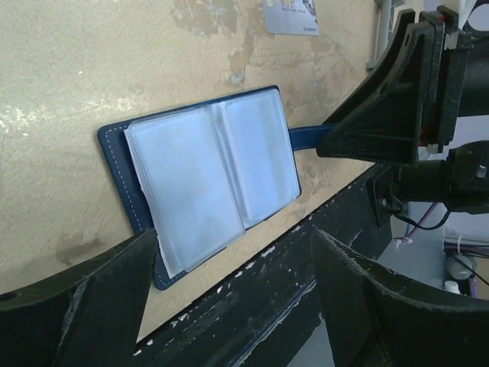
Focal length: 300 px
The fingertips would draw even with the silvery grey VIP card after a forward move of 21.6 cm.
In the photo, the silvery grey VIP card is found to the right of the gripper.
